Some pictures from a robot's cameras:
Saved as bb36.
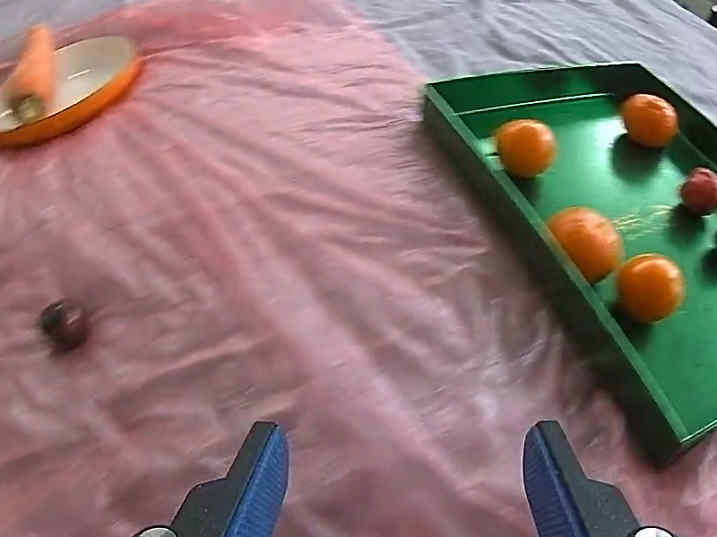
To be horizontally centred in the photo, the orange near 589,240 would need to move left.
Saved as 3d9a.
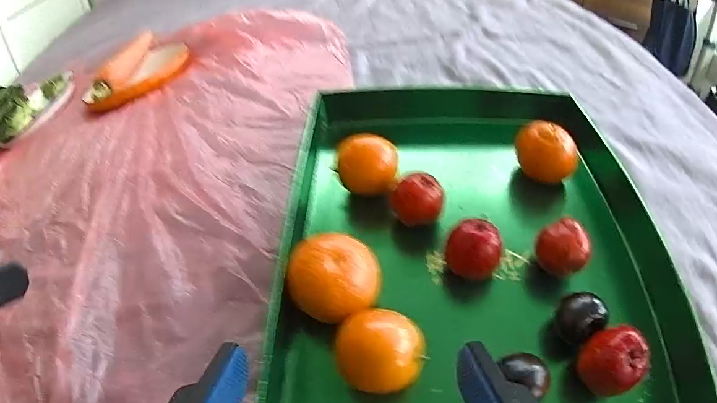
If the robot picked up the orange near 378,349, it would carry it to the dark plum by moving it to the right in the frame.
